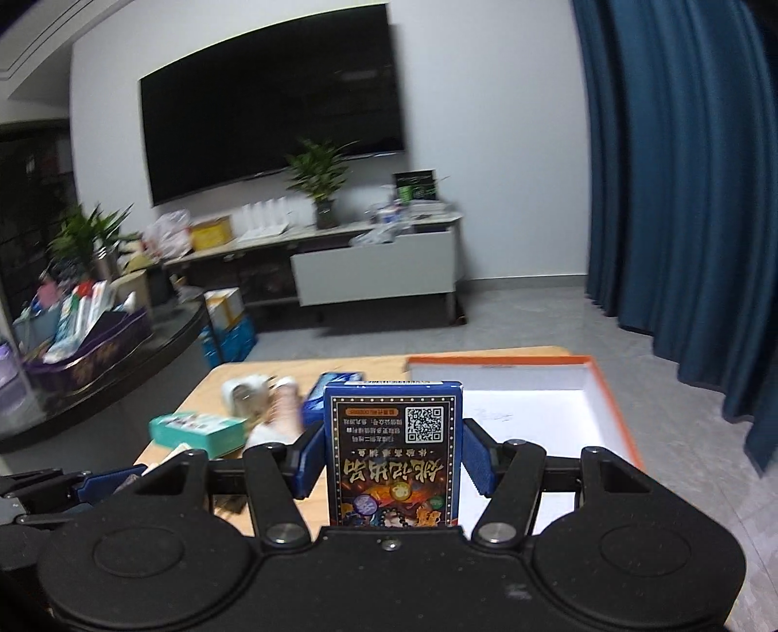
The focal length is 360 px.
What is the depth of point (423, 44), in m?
1.203
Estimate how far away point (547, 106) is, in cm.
126.8
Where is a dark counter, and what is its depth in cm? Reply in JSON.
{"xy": [168, 344], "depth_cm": 53.1}
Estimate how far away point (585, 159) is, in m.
1.359
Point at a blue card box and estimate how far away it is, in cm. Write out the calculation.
Location: (393, 448)
Edge pixels: (327, 454), (461, 454)
Apparent span = 461 - 327 = 134 px
Physical span ~ 4.5 cm
Depth = focal length * physical span / apparent span = 360 * 4.5 / 134 = 12.1 cm
